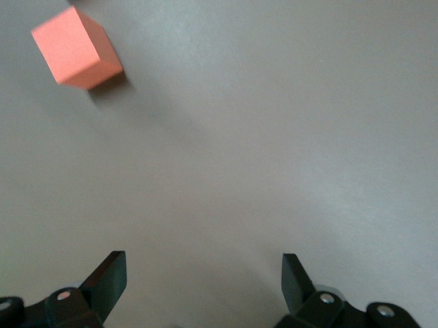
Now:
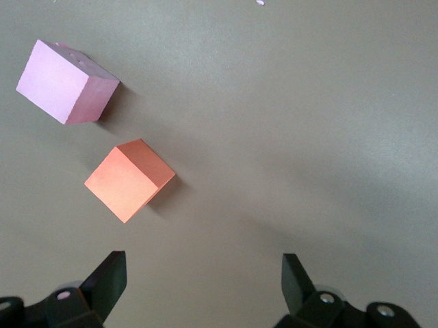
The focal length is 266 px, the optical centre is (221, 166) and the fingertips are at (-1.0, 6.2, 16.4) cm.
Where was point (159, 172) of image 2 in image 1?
[107, 54]
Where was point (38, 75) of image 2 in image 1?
out of view
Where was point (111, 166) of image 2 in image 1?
[63, 24]
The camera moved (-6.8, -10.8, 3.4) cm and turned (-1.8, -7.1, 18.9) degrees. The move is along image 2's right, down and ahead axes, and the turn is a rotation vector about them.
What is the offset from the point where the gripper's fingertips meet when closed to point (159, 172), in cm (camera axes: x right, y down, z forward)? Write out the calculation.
Match in image 1: (107, 54)
Lens distortion: small
Without the rotation = (107, 54) rotated by (1.8, 7.1, -18.9) degrees = (113, 86)
Parallax in y = 86 - 172 = -86 px
Pixels from centre = 86 - 166 = -80 px
Depth = (focal length * move down - pixels from centre * move ahead) / parallax = (266 * (-10.8) - (-80) * 3.4) / (-86) = (-2872.8 - (-272)) / (-86) = -2600.8 / (-86) = 30.2 cm
Right of the camera = (x - centre x) * depth / focal length = (159 - 221) * 30.2 / 266 = -7.0 cm
Down from the camera = (y - centre y) * depth / focal length = (172 - 166) * 30.2 / 266 = 0.7 cm
Offset = (right, down, depth) - fingertips = (-7.0, 0.7, 30.2) - (-1.0, 6.2, 16.4) = (-6.0, -5.5, 13.8) cm
Is that point where the fingertips would close? no
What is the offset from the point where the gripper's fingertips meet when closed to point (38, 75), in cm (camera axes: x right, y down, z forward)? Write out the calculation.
Match in image 1: out of view, so can't triangulate
Depth ≈ 26.4 cm
Right of the camera ≈ -18.3 cm
Down from the camera ≈ -9.2 cm
Offset = (right, down, depth) - fingertips = (-18.3, -9.2, 26.4) - (-1.0, 6.2, 16.4) = (-17.3, -15.4, 10.0) cm
Is that point where the fingertips would close? no
